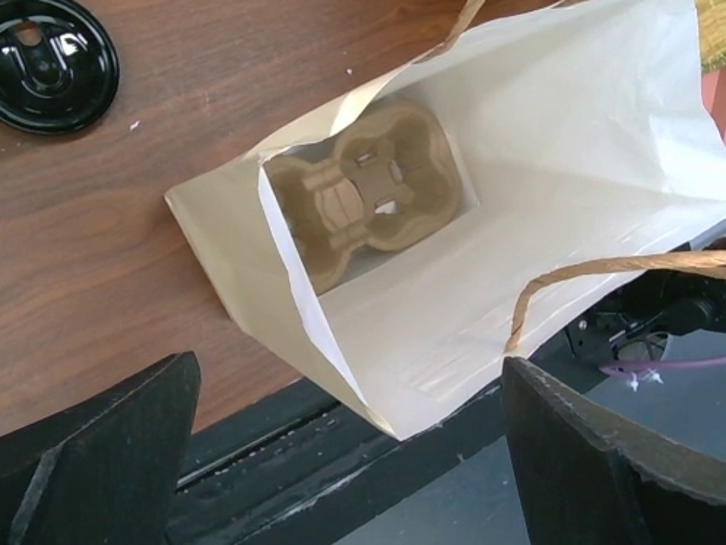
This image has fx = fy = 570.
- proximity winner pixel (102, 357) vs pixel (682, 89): pixel (682, 89)
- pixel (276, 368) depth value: 465mm
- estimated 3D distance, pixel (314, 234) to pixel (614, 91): 253mm
